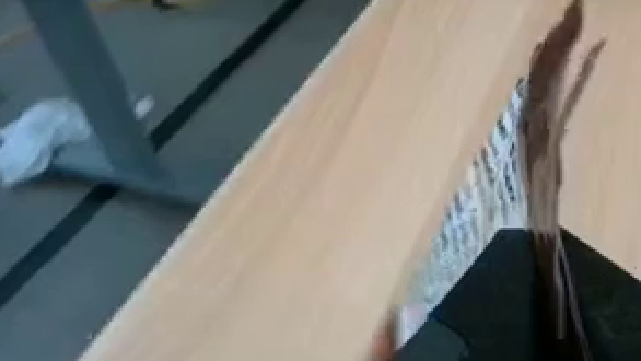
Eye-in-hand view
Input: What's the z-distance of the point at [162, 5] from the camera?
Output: 2.61 meters.
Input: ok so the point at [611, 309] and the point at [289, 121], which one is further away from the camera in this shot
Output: The point at [289, 121].
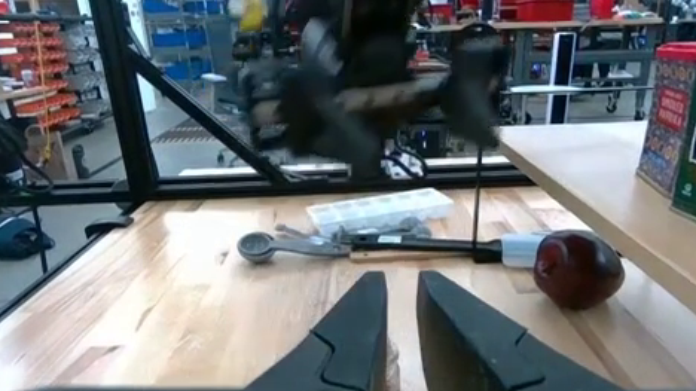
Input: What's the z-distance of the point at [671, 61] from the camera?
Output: 0.26 meters.
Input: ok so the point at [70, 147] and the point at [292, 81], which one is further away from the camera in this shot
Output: The point at [70, 147].
